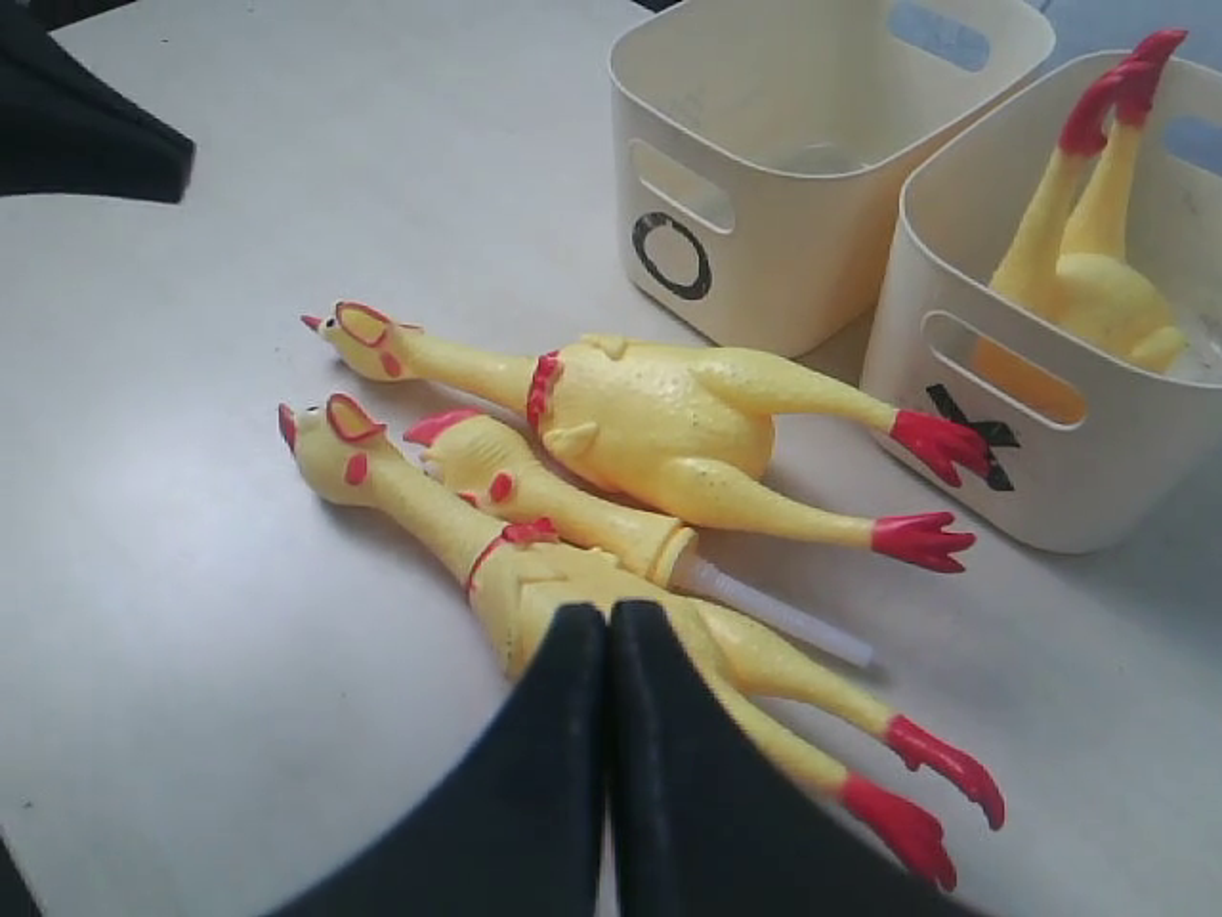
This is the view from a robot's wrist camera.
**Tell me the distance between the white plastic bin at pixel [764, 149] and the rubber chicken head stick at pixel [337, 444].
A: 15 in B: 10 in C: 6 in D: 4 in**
A: 15 in

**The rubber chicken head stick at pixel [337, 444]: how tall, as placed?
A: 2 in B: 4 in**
A: 2 in

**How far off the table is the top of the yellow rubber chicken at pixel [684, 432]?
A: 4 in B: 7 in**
A: 4 in

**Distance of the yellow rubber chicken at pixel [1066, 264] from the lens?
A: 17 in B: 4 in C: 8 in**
A: 17 in

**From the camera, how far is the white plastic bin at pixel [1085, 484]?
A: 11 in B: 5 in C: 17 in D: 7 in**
C: 17 in

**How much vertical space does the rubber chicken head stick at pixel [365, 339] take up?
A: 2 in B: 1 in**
A: 2 in

